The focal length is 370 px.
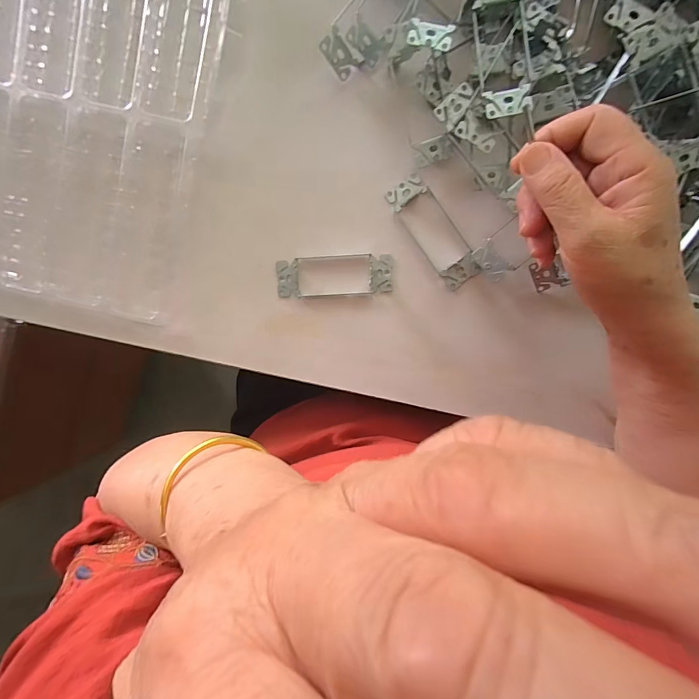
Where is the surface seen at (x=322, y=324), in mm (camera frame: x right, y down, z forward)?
(-25, -24, 351)

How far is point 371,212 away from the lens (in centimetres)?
33.6

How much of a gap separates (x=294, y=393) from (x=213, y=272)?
0.171 m

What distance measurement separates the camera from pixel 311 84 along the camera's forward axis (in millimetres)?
329

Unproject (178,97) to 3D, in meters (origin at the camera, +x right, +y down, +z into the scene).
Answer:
(-0.152, -0.225, 0.332)

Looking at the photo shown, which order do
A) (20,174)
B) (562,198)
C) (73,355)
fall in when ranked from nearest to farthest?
(562,198), (20,174), (73,355)

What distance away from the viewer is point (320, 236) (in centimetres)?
34.3

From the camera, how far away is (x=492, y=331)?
34.3 cm

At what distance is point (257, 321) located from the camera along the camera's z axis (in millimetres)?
354

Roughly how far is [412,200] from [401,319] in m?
0.106

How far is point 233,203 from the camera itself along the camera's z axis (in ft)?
1.113

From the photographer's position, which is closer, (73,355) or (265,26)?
(265,26)

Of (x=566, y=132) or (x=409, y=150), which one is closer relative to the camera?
(x=566, y=132)

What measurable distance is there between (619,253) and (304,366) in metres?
0.255

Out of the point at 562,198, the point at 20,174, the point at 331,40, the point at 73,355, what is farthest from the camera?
the point at 73,355

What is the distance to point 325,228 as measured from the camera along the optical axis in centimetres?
34.3

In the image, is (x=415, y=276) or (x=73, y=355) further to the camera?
(x=73, y=355)

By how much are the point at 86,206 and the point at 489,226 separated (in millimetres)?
370

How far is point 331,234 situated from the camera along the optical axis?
342mm

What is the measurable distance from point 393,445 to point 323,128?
30.5 cm

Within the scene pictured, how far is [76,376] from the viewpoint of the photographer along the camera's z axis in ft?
2.881

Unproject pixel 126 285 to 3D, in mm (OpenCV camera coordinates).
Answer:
(-215, -61, 358)

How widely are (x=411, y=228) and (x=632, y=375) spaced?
0.209 metres
